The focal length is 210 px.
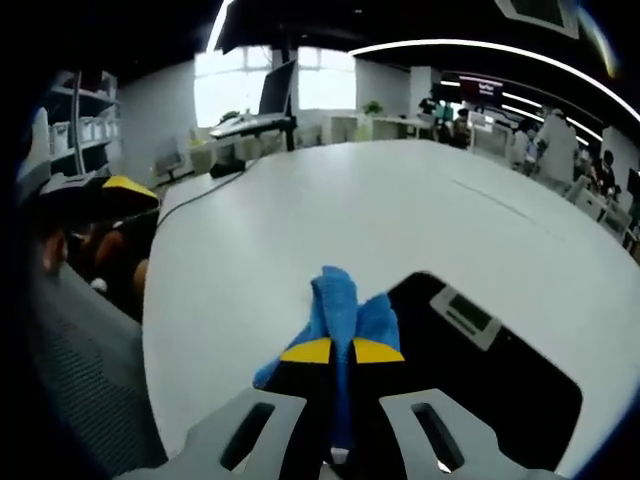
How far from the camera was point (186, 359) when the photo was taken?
112 millimetres

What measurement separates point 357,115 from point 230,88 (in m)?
2.720

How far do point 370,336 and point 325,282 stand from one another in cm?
4.2

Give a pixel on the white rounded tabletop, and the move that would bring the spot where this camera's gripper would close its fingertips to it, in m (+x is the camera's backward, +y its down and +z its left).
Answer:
(300, 209), offset (-0.161, -0.105, 0.055)

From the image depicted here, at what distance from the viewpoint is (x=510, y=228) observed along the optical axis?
25.1 centimetres

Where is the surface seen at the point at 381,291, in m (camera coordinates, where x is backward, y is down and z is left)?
(-0.169, 0.038, -0.041)

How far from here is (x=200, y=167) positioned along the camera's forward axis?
74.18 inches

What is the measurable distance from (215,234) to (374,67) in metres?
6.545

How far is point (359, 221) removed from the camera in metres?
0.259

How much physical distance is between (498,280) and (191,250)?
35.0cm

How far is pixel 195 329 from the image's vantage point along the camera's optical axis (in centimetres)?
13.4

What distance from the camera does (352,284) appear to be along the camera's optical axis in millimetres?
124

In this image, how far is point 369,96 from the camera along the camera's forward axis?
4.694 metres

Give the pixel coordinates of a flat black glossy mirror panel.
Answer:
[490, 379]

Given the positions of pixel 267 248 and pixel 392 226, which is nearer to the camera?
pixel 267 248

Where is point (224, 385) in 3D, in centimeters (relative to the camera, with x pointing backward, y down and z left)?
(-10.2, 9.1, 7.0)

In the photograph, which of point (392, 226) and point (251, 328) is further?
point (392, 226)

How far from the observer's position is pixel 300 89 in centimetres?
389.6

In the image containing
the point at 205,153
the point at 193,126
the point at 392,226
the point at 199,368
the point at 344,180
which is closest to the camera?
the point at 199,368
